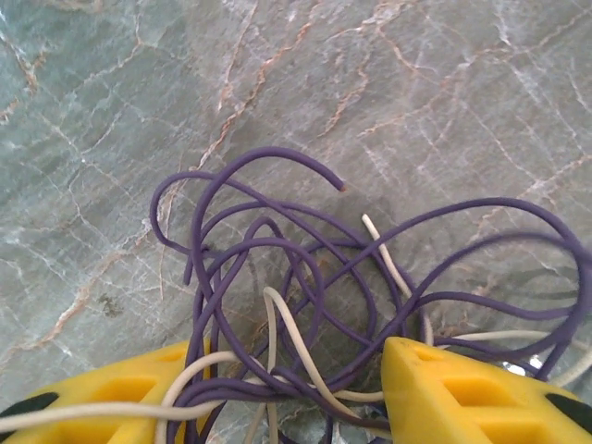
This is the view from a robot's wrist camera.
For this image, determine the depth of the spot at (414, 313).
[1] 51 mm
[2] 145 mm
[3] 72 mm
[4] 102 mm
[4] 102 mm
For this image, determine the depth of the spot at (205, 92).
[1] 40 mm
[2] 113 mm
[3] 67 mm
[2] 113 mm
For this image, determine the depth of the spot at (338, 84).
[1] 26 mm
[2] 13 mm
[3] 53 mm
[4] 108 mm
[4] 108 mm
